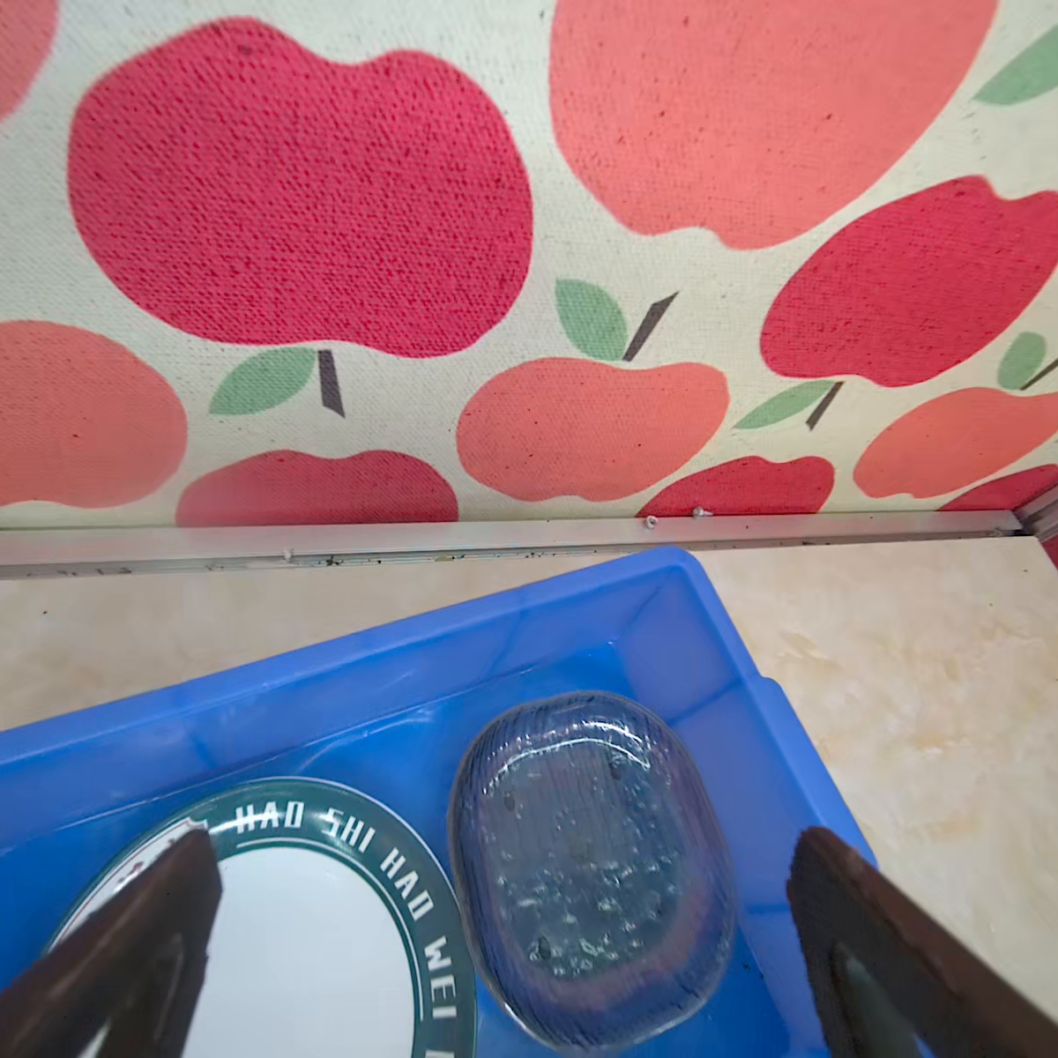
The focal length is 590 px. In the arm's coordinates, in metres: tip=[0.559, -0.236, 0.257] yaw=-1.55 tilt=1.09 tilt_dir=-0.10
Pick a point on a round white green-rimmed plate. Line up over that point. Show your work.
Round white green-rimmed plate: at (340, 964)
Going straight down, the gripper lands at: (390, 925)
Gap right in the picture ~ -0.020 m
Gap up in the picture ~ -0.014 m
Picture right, in the arm's axes = (cos(yaw), sin(yaw)) = (cos(-1.55), sin(-1.55)) = (0.021, -1.000)
Picture up, in the arm's axes = (-sin(yaw), cos(yaw)) = (1.000, 0.021)
Move = gap right * picture right + gap up * picture up = -0.020 * (0.021, -1.000) + (-0.014) * (1.000, 0.021) = (-0.014, 0.020) m
Target = tip + move = (0.559, -0.236) + (-0.014, 0.020) = (0.545, -0.216) m
Distance to move = sqrt((-0.014)**2 + 0.020**2) = 0.024 m
Lined up already (within 0.02 m)? 0.024 >= 0.02, so no
